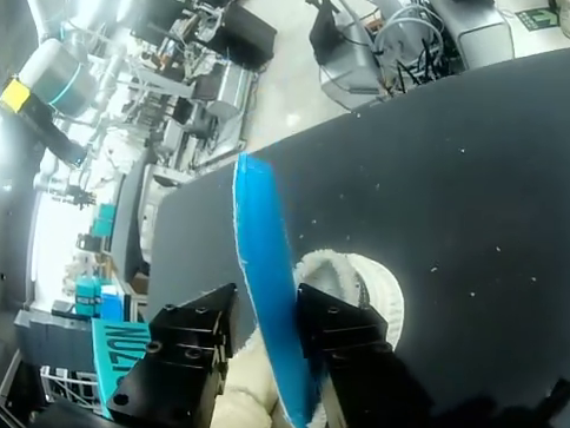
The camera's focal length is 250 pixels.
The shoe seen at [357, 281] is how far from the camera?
13.2 cm
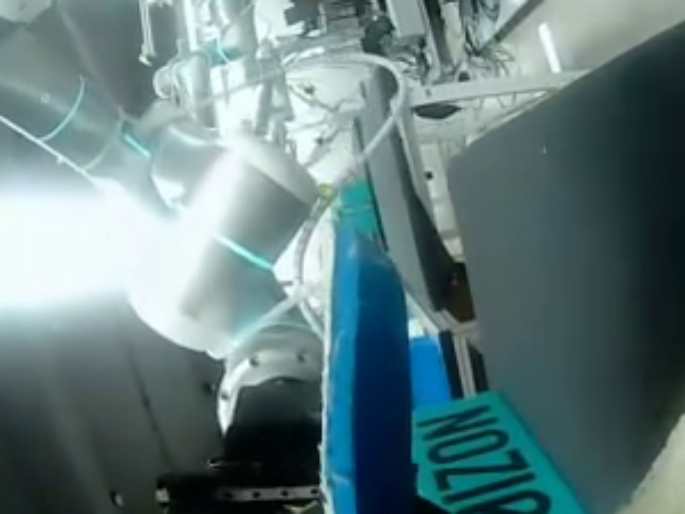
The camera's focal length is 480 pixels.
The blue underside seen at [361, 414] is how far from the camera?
8.0 cm
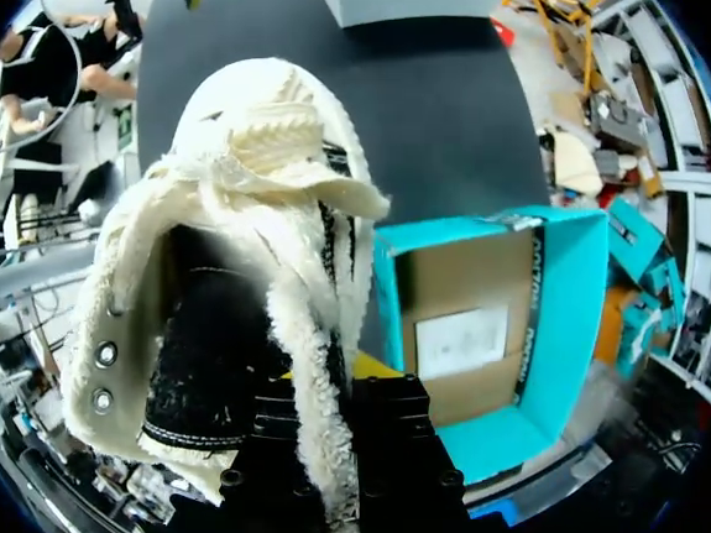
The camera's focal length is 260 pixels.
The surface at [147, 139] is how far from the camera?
30.7 cm
